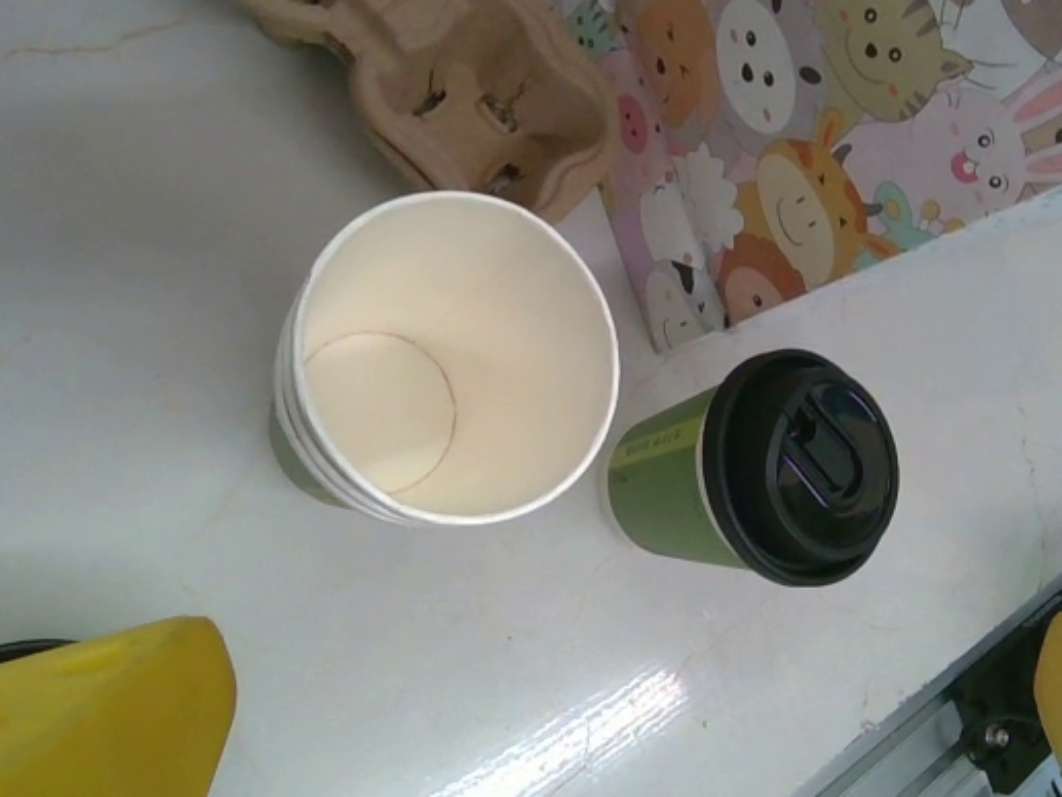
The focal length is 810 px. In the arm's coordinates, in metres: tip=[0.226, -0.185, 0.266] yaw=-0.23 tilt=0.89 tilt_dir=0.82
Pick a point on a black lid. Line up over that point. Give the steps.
Black lid: at (798, 465)
Going straight down, the gripper lands at: (283, 620)
Error right in the picture: about 0.146 m
Error up in the picture: about 0.051 m
Picture right, in the arm's axes = (cos(yaw), sin(yaw)) = (cos(-0.23), sin(-0.23)) = (0.974, -0.228)
Picture up, in the arm's axes = (-sin(yaw), cos(yaw)) = (0.228, 0.974)
Move = error right * picture right + error up * picture up = 0.146 * (0.974, -0.228) + 0.051 * (0.228, 0.974) = (0.154, 0.016) m
Goal = tip + move = (0.226, -0.185) + (0.154, 0.016) = (0.380, -0.169) m
Distance to move = sqrt(0.154^2 + 0.016^2) = 0.155 m
Lined up to begin with (within 0.02 m)? 0.155 >= 0.02, so no
